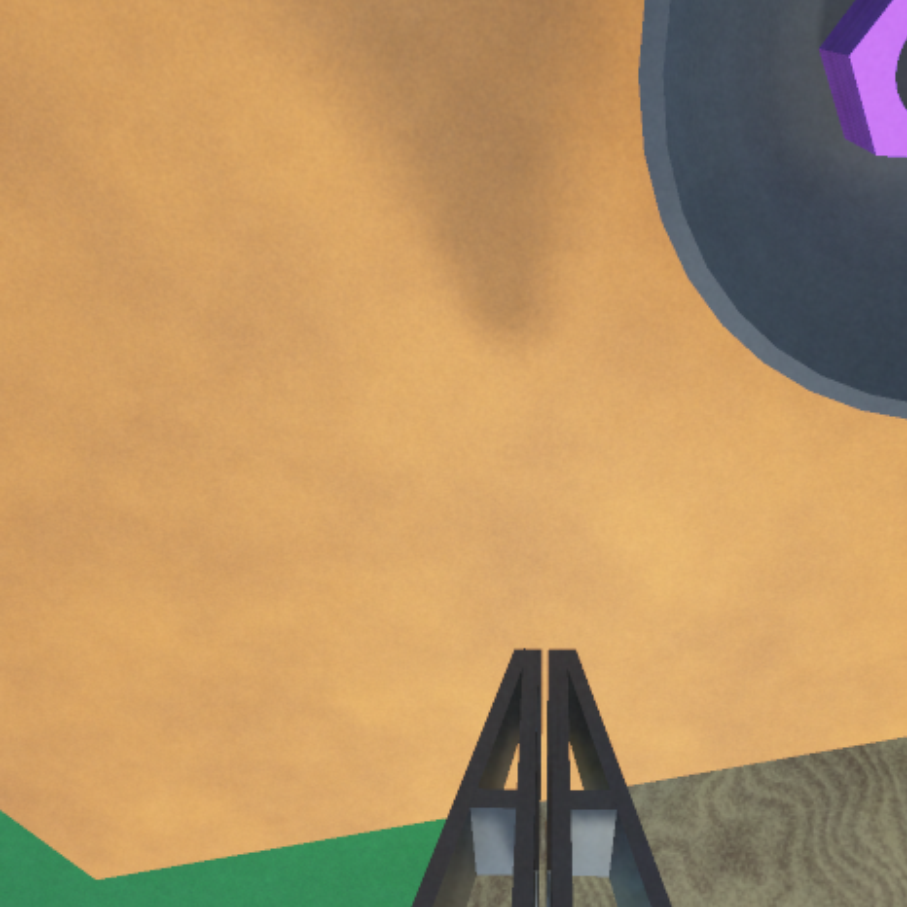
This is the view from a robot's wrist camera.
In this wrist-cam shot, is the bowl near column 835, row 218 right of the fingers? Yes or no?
yes
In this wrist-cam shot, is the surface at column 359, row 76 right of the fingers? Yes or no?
no
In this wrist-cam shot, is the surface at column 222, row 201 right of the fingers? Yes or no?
no
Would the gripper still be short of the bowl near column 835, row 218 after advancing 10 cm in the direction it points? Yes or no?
no
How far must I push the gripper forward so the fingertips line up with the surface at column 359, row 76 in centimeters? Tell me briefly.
Approx. 5.1 cm.
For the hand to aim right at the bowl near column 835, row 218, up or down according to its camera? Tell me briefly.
Shift up, then it points at the bowl near column 835, row 218.
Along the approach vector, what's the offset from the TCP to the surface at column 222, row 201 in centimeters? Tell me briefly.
5.1 cm.
